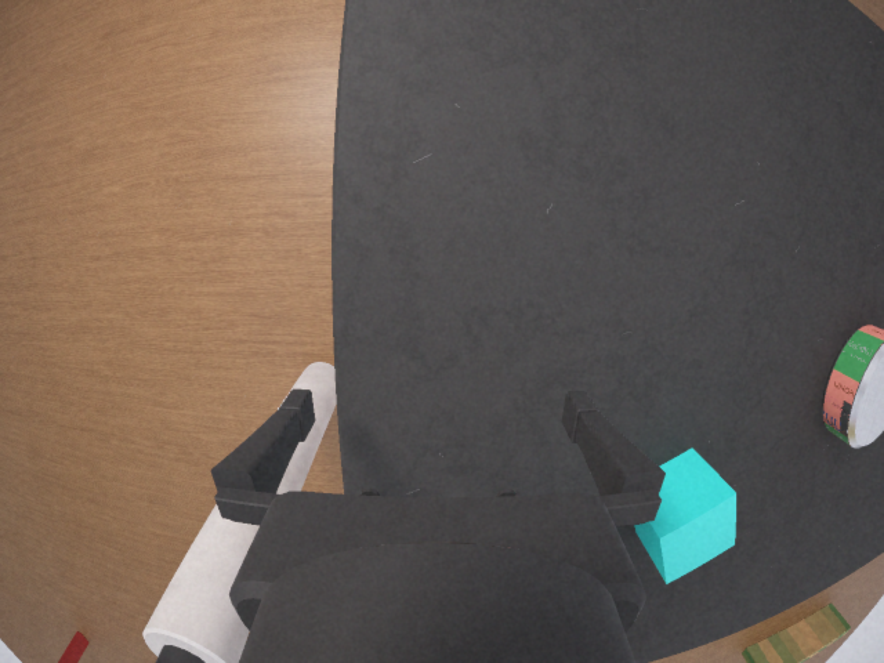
Where's the block at 689,517 relative to the claw, left or right? Right
fingertips to the can at 857,388, full move in tool frame pls Right 26.5 centimeters, then down 0.8 centimeters, then forward 0.4 centimeters
Give me the in-plane correction for aiming the gripper at the point at 803,55. Right 21.3 centimeters, then up 18.9 centimeters
What tool-frame translation puts the tip on the point at 540,167? Right 4.2 centimeters, then up 9.3 centimeters, then forward 2.8 centimeters
How far forward must the end effector still travel before its fingertips come level with the point at 803,55? 3.8 centimeters
